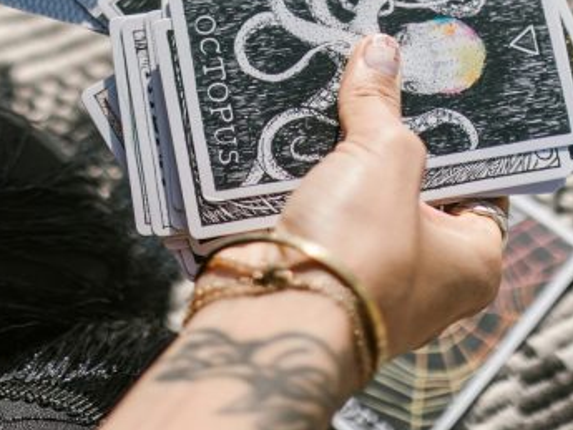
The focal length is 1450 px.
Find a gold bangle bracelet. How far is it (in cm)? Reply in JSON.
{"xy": [334, 271], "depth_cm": 41.6}
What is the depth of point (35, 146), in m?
0.574
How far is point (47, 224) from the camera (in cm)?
54.2
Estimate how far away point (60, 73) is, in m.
0.623
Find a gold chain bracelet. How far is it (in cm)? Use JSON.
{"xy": [288, 279], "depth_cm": 41.8}
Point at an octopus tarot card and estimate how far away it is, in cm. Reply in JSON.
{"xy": [316, 32], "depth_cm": 49.3}
